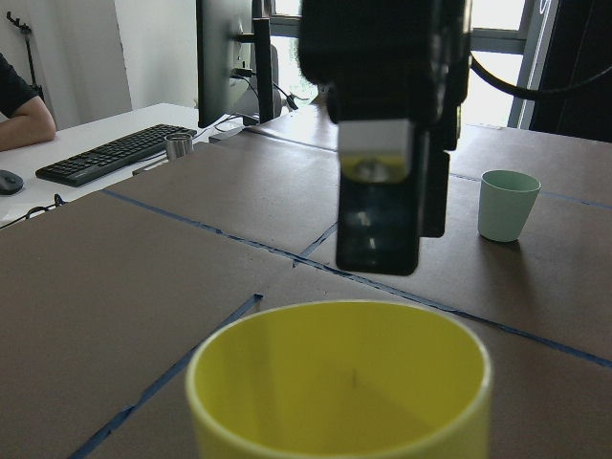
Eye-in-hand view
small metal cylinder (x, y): [179, 145]
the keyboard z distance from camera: 111 cm
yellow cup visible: yep
